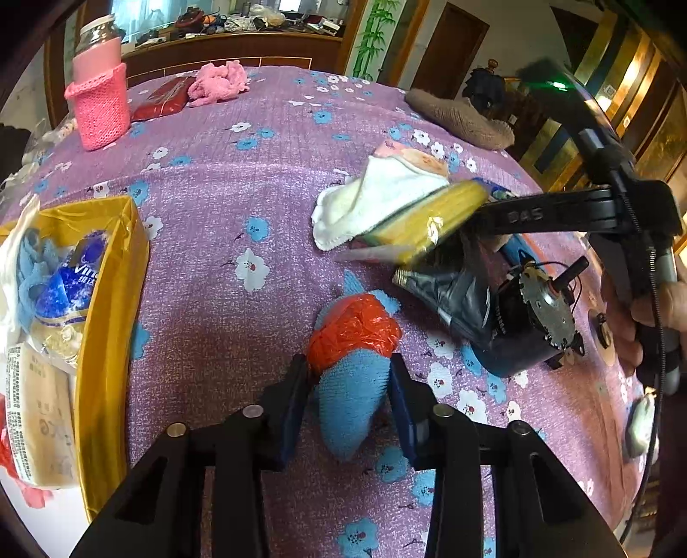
<question>At what distance from the camera does the white cloth at pixel <374, 198> appear (centimeters)? Number only.</question>
<answer>14.4</answer>
<question>Estimate the camera's range to the pink rag at pixel <219, 82>. (in centimeters) Number only.</question>
<answer>25.7</answer>
<question>How far does the camera sit from the spot at pixel <230, 393> (centimeters)? Number only.</question>
<answer>11.0</answer>
<question>Need depth of the rolled blue towel at pixel <350, 404> from the camera. (in centimeters) Number only.</question>
<answer>9.5</answer>
<question>What is the depth value of the small motor at pixel <537, 318> (centimeters)? Number only.</question>
<answer>11.4</answer>
<question>I want to know how far the purple flowered cloth at pixel <241, 172> is from the camera. (in centimeters) Number only.</question>
<answer>18.8</answer>
<question>Which one is more distant from the lens: the brown cloth at pixel <460, 116> or the spot at pixel <479, 271>?</question>
<answer>brown cloth at pixel <460, 116></answer>
<question>Say the depth of the yellow sponge at pixel <434, 219>. (in centimeters) Number only.</question>
<answer>13.5</answer>
